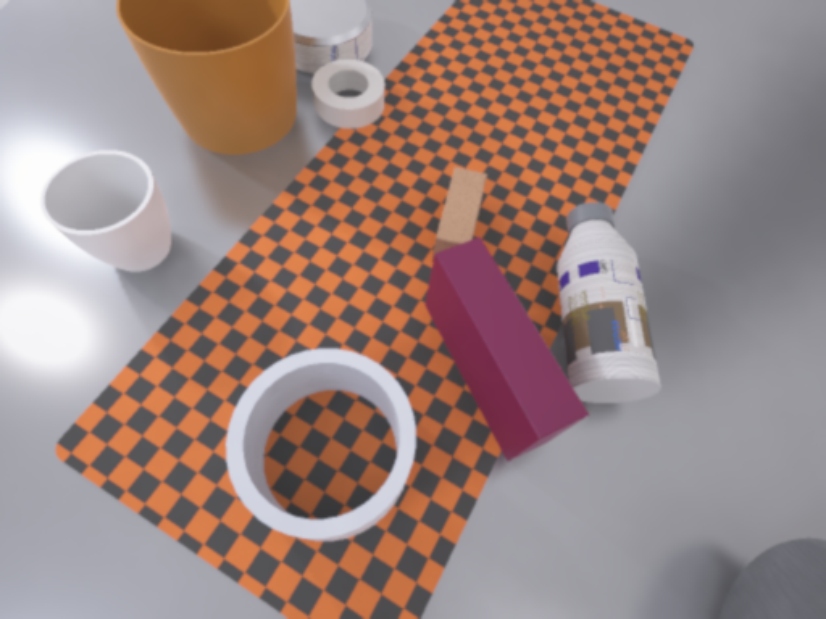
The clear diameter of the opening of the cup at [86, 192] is 56 mm.
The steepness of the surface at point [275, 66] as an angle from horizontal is 86°.
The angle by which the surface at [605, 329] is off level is 25°.
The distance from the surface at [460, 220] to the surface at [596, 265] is 90 mm.
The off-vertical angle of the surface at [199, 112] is 6°.
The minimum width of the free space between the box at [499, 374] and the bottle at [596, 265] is 20 mm.
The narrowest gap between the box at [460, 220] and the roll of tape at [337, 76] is 92 mm.
